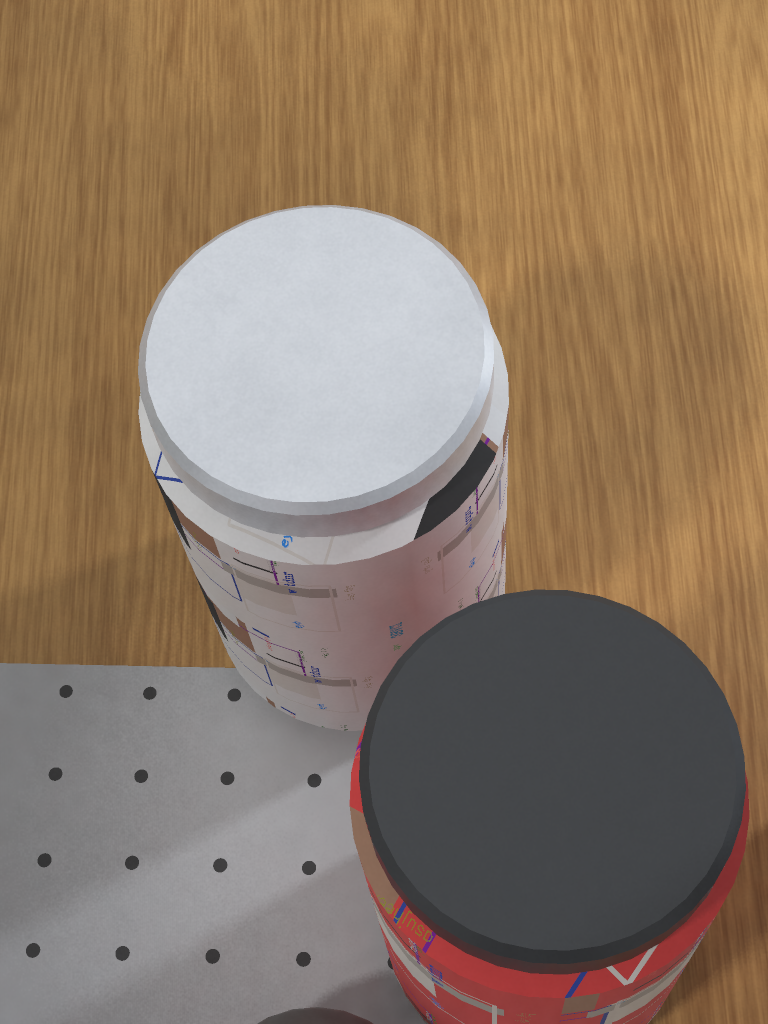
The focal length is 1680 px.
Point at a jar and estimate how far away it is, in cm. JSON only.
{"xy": [328, 446], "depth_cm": 34.5}
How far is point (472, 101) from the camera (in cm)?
55.8
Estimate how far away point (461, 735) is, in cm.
31.5
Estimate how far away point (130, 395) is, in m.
0.52
